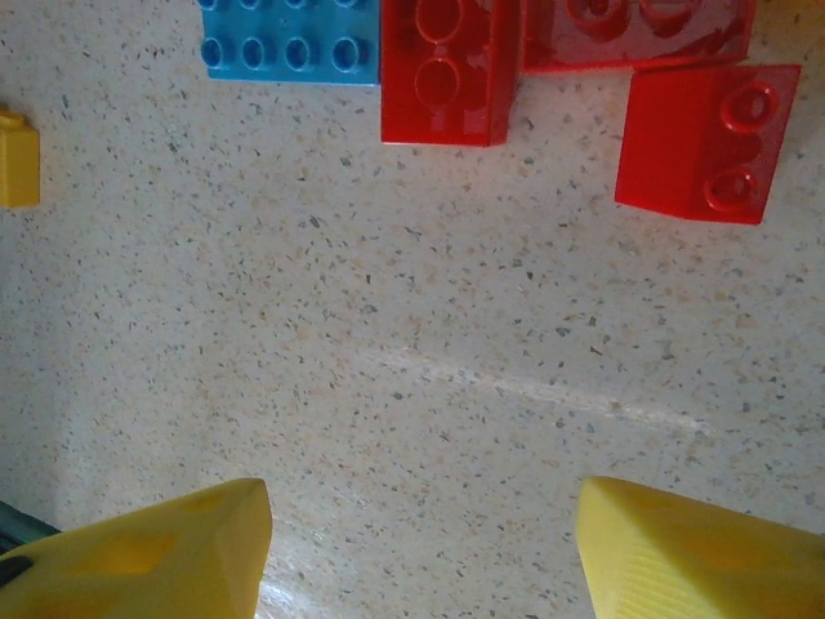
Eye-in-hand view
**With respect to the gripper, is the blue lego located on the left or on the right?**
Left

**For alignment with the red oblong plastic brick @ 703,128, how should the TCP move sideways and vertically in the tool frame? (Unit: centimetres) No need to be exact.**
6 cm right and 6 cm up

